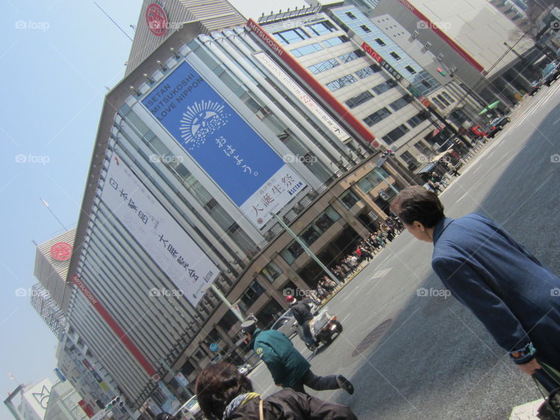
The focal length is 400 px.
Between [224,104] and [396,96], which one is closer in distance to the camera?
[224,104]

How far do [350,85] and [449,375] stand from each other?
5034 cm

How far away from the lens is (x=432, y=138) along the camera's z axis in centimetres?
5686

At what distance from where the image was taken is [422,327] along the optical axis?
7.00 m

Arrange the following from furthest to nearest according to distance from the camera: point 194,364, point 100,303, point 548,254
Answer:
point 100,303 → point 194,364 → point 548,254

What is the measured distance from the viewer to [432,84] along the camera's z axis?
66807mm

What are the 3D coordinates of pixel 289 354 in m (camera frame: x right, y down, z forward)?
(0.13, 2.01, 5.70)

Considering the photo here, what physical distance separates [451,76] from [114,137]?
5796 cm

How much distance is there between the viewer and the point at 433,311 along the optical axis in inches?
290

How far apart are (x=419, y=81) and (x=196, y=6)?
36382mm

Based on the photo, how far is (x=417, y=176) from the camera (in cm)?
4723

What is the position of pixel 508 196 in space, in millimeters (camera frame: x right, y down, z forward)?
(5569, -338, 9782)

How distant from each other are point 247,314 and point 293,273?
6.94 meters

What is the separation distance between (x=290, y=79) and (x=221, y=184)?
15073 mm

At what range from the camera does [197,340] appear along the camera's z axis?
157 ft

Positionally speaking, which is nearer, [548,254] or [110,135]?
[548,254]

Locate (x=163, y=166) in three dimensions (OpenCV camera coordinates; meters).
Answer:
(-13.42, -5.07, 46.82)

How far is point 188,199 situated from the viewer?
4486 centimetres

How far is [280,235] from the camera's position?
129ft

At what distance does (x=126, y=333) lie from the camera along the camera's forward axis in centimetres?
6913

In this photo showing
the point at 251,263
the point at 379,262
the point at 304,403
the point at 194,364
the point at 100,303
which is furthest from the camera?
the point at 100,303

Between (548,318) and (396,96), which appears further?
(396,96)

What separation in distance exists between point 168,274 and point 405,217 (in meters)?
50.0
